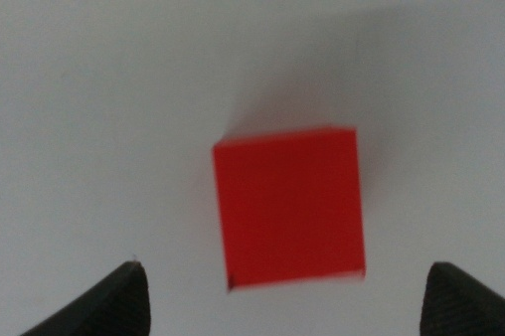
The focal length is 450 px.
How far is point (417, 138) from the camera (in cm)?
20.6
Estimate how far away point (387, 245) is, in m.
0.21
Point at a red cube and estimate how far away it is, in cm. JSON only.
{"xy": [288, 207], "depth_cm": 15.5}
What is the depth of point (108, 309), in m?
0.09
